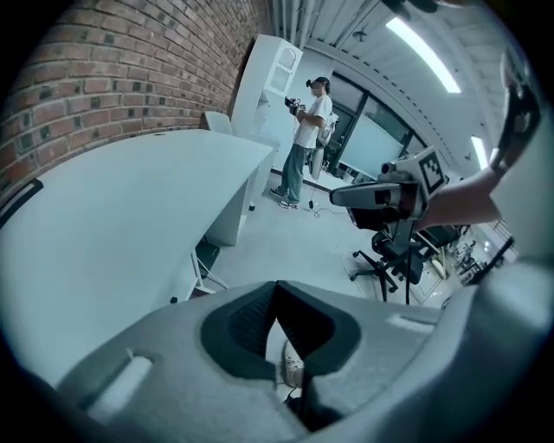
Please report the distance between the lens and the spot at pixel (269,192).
2.03 meters.
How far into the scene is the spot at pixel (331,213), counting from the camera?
2.20 meters.
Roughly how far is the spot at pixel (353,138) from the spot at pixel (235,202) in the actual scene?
3.44 meters.
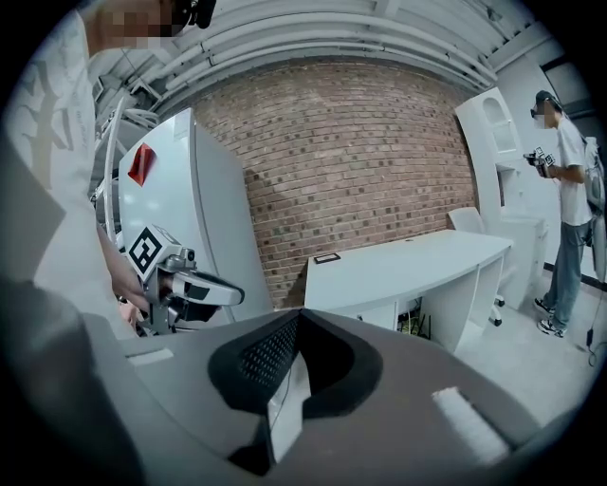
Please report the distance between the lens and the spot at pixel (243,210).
0.82 meters.
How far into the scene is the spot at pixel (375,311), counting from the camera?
0.48 meters.
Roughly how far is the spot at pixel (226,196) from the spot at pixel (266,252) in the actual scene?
0.51 meters.
